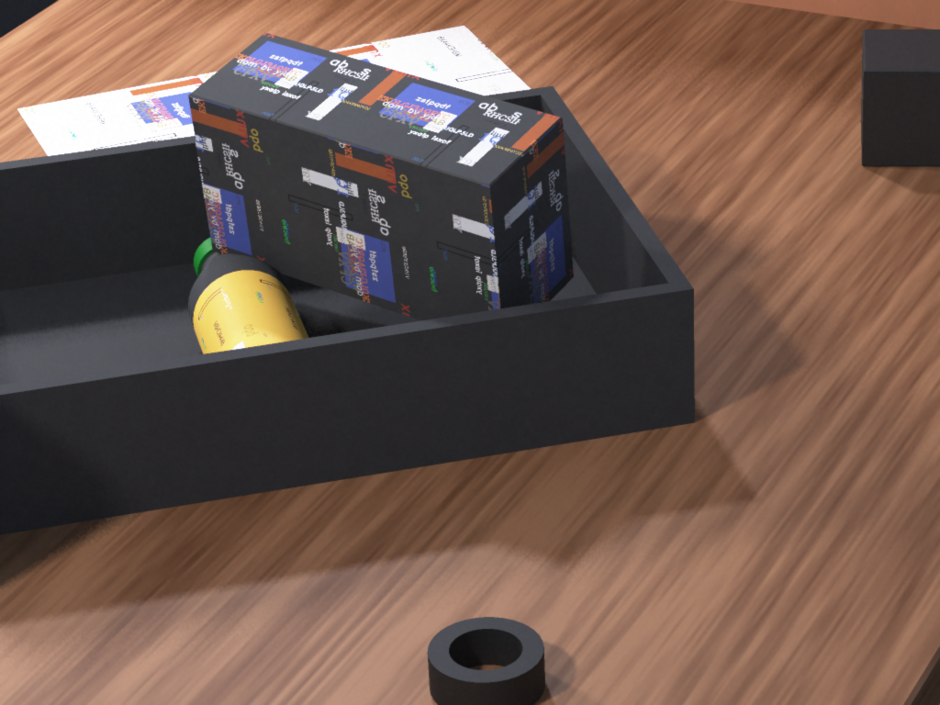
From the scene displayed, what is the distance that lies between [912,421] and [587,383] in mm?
164

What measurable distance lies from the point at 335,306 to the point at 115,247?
13.2 centimetres

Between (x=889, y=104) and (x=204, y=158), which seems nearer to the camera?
(x=204, y=158)

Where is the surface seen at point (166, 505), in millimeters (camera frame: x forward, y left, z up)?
(1478, 146, -73)

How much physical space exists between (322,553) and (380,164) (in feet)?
0.665

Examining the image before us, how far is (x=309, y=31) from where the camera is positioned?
199.8 cm

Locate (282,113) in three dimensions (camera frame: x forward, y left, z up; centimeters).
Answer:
(154.2, 9.4, 12.0)

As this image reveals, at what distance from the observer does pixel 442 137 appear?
59.57 inches

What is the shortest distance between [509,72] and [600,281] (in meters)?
0.324

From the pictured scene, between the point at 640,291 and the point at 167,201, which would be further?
the point at 167,201

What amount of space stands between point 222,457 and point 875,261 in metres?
0.408

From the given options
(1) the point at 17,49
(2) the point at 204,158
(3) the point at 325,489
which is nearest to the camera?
(3) the point at 325,489

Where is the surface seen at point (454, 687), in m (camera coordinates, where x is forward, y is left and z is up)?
(1.310, 0.006, -0.143)

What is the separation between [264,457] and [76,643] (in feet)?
0.491

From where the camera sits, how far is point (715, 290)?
165.4 cm

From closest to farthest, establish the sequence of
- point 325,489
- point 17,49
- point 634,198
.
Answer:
point 325,489, point 634,198, point 17,49

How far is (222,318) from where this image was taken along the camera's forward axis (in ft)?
5.056

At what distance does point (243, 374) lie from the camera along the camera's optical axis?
1.455 m

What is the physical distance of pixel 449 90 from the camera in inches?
60.89

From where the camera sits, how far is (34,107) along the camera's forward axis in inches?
75.08

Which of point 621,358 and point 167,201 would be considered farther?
point 167,201

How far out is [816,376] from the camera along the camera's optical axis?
1.565m

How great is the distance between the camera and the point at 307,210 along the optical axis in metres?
1.561
